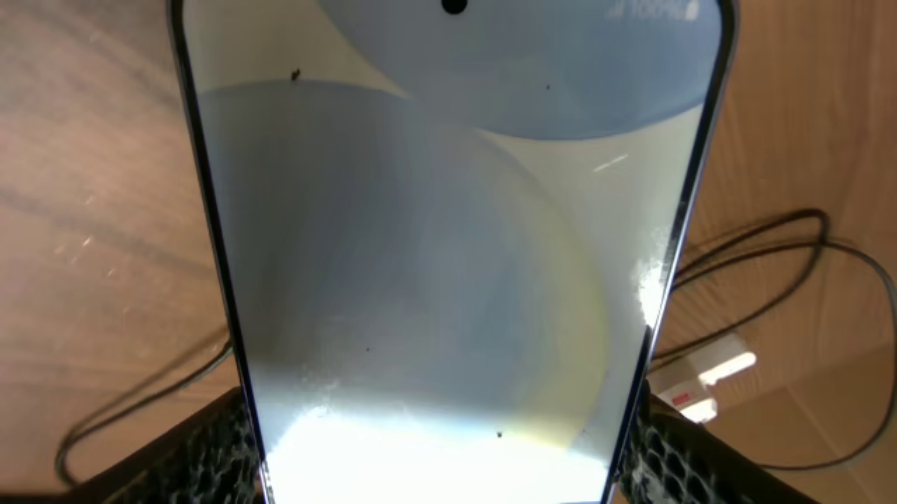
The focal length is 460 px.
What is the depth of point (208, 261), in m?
0.203
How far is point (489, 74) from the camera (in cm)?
6.3
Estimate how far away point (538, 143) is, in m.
0.066
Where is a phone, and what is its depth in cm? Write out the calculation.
Location: (450, 144)
Endpoints: (215, 251), (679, 251)
Size in the image = 679 - 215 = 464 px
Actual size ≈ 7.4 cm
Depth = focal length * actual size / size in the image = 460 * 7.4 / 464 = 7.3 cm
